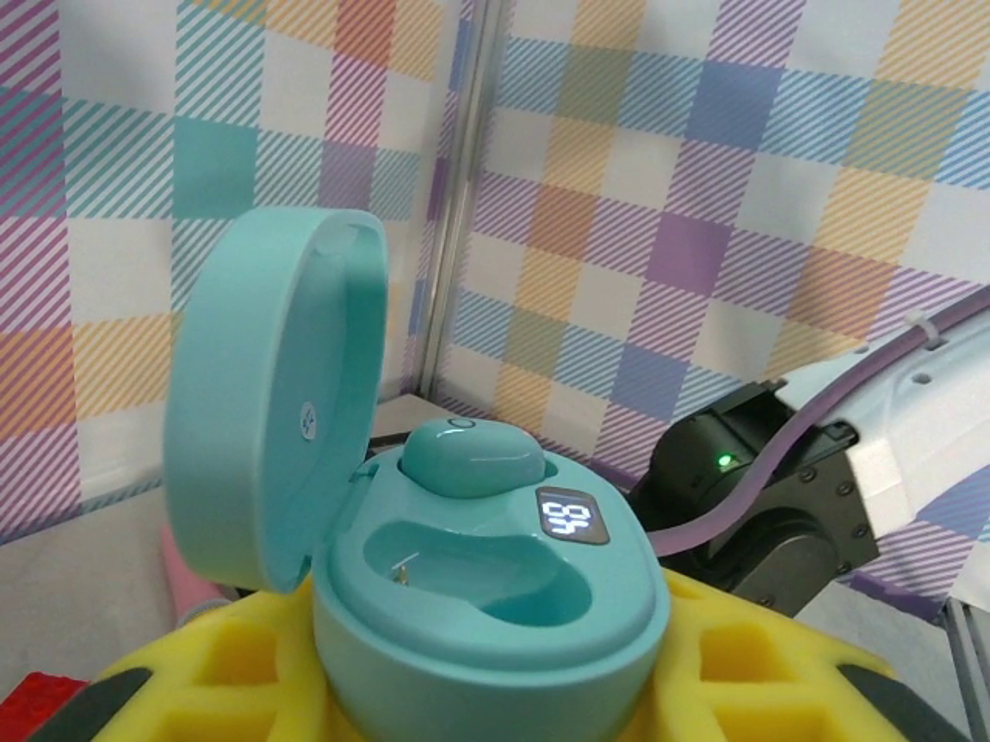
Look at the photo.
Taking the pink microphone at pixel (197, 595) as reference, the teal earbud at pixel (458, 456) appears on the right side in the photo.
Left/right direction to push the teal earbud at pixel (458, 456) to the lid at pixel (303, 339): left.
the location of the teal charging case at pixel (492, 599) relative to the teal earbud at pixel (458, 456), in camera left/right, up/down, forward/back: 0.4 cm right, 1.4 cm down and 1.5 cm back
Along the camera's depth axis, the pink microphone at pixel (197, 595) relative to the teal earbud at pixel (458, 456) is farther.
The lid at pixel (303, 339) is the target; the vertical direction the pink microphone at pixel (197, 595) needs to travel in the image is up.
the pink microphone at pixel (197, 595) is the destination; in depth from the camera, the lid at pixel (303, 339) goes farther
